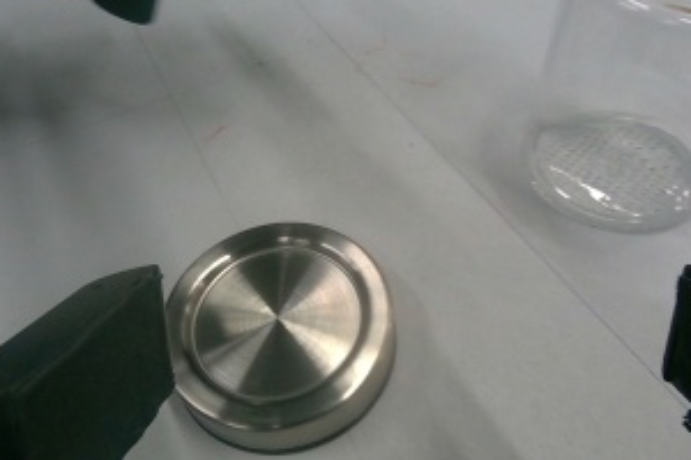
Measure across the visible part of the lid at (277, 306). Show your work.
Physical size ≈ 7.4 cm
Opposite edges: (267, 224), (295, 450)
Apparent size = sqrt((295 - 267)^2 + (450 - 224)^2) = 228 px
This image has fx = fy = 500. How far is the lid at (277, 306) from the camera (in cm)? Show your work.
Depth = focal length * physical size / apparent size = 500 * 7.4 / 228 = 16.2 cm
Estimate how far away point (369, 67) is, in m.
0.260
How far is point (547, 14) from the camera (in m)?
0.285
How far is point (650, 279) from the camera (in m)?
0.178
